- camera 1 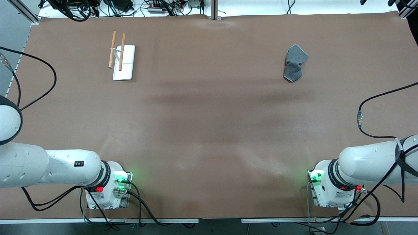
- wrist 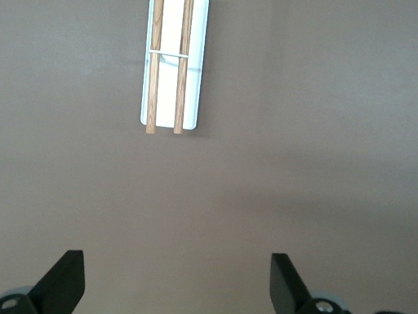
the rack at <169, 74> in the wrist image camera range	578 mm.
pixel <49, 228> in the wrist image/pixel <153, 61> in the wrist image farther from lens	Pixel <49, 228> in the wrist image.
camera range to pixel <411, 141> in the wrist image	607 mm.
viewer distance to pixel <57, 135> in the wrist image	605 mm.
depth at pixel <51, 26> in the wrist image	570 mm.
